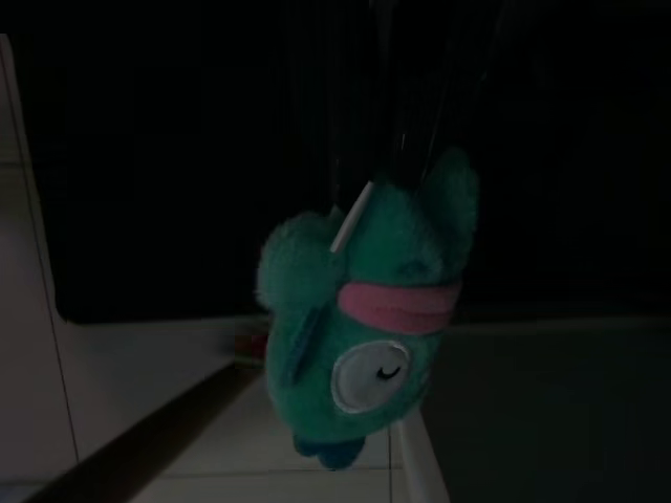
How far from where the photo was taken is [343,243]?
8.9 cm

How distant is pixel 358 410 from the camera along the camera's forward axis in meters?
0.107

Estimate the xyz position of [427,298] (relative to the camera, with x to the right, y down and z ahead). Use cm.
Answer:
(2.1, 0.9, 9.3)

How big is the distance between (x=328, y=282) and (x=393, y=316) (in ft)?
0.055

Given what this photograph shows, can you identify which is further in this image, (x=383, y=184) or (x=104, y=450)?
(x=104, y=450)

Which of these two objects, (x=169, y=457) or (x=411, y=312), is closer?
(x=411, y=312)

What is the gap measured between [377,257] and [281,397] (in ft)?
0.149

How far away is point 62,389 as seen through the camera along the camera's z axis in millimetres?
727

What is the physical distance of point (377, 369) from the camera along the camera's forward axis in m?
0.101

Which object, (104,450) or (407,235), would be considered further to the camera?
(104,450)

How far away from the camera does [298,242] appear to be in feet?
0.297

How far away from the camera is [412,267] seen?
0.089 metres

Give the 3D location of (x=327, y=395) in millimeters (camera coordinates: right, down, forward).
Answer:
(-2, 34, 104)

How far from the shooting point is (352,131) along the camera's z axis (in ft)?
0.238

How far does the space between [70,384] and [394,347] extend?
0.813 meters

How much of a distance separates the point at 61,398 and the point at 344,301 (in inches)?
32.96

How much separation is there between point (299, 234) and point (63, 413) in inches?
33.54

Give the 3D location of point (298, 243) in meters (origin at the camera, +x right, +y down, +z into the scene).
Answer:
(-0.008, -0.003, 0.090)

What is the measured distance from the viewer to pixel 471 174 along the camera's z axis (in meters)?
0.083

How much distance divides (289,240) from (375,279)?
0.021 meters

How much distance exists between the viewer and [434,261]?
0.090m
